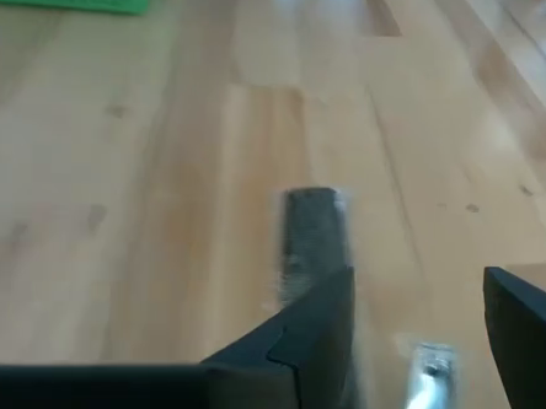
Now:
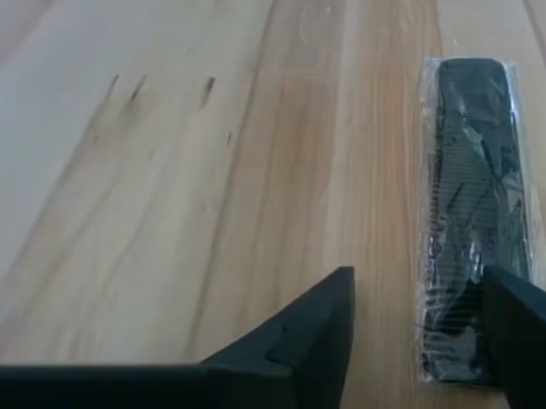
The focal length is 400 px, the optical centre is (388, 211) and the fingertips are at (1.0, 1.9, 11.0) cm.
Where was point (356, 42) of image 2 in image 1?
[234, 163]
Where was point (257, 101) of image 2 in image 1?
[146, 222]
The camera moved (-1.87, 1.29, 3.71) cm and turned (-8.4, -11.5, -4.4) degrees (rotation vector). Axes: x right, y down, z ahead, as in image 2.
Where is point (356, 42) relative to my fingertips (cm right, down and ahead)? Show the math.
In image 1: (234, 163)
Lens distortion: small
With the camera's turn undone = (234, 163) rotated by (8.4, 11.5, 4.4) degrees = (324, 98)
Disparity in y = 98 − 42 = 56 px
Pixels from centre = 98 − 211 = -113 px
Depth = (focal length × move down − pixels from centre × move ahead) / disparity = (400 × 1.29 − (-113) × 3.71) / 56 = (516 − (-419.23)) / 56 = 935.23 / 56 = 16.7 cm
Right of the camera = (x − centre x) × depth / focal length = (356 − 388) × 16.7 / 400 = -1.3 cm
Down from the camera = (y − centre y) × depth / focal length = (42 − 211) × 16.7 / 400 = -7.1 cm
Offset = (right, down, depth) − fingertips = (-1.3, -7.1, 16.7) − (1.0, 1.9, 11.0) = (-2.3, -9.0, 5.7) cm
Is that point where the fingertips would close? no
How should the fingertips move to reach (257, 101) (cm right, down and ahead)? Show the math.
In image 1: (146, 222)
Lens distortion: small
With the camera's turn undone = (146, 222) rotated by (8.4, 11.5, 4.4) degrees = (245, 150)
Disparity in y = 150 − 101 = 49 px
Pixels from centre = 150 − 211 = -61 px
Depth = (focal length × move down − pixels from centre × move ahead) / disparity = (400 × 1.29 − (-61) × 3.71) / 49 = (516 − (-226.31)) / 49 = 742.31 / 49 = 15.1 cm
Right of the camera = (x − centre x) × depth / focal length = (257 − 388) × 15.1 / 400 = -4.9 cm
Down from the camera = (y − centre y) × depth / focal length = (101 − 211) × 15.1 / 400 = -4.2 cm
Offset = (right, down, depth) − fingertips = (-4.9, -4.2, 15.1) − (1.0, 1.9, 11.0) = (-5.9, -6.1, 4.1) cm
Is that point where the fingertips would close? no
